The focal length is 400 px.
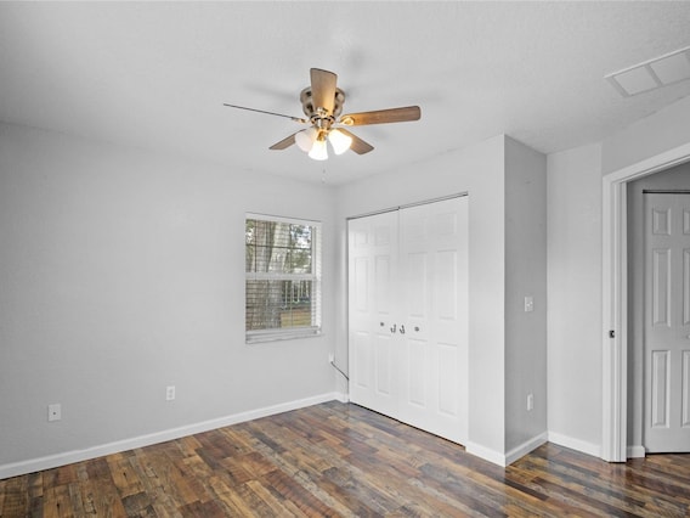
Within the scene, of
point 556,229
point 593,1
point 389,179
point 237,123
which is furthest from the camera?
point 389,179

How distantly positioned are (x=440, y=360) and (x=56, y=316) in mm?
3049

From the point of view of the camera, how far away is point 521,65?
202 centimetres

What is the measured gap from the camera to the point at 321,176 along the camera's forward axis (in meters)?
4.19

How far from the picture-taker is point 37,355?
2.87 metres

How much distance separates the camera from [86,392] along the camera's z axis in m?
3.05

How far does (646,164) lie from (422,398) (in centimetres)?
253

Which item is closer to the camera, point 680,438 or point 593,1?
point 593,1

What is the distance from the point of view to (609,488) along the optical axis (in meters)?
2.57

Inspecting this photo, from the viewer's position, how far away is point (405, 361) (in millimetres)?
3843

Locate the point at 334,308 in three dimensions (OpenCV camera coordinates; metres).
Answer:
(-0.12, 0.57, 4.60)

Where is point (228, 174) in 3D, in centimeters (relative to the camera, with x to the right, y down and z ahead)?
(-111, -81, 382)

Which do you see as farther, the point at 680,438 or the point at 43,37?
the point at 680,438

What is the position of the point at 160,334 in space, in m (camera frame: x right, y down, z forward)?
(-1.56, 0.65, 3.40)

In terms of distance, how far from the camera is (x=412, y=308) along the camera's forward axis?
12.4ft

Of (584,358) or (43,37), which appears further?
(584,358)

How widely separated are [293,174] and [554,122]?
2405 mm

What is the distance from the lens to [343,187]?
14.9 ft

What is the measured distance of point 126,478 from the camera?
2.76 m

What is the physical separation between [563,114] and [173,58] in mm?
2393

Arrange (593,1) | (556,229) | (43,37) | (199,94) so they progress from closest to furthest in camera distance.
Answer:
(593,1) < (43,37) < (199,94) < (556,229)

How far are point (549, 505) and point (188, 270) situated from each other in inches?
126

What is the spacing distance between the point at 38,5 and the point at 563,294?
3.75 metres
